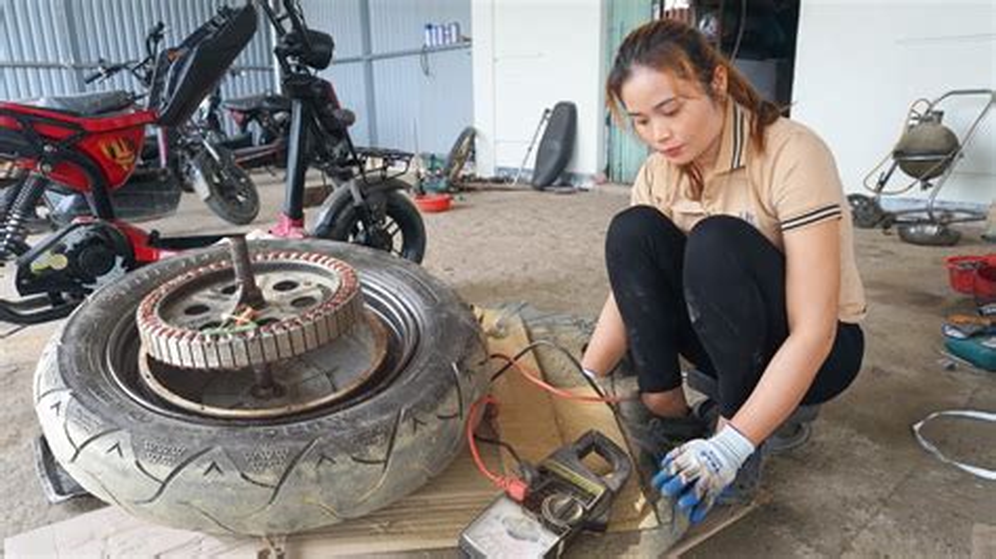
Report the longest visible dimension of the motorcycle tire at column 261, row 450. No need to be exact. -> It's about 57 cm long.
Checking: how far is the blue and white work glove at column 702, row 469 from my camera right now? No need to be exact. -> Close to 101 cm.
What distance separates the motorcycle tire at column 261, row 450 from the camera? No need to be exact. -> I'd estimate 93 cm.
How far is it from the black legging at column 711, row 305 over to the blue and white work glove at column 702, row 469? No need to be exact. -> My estimate is 23 cm.
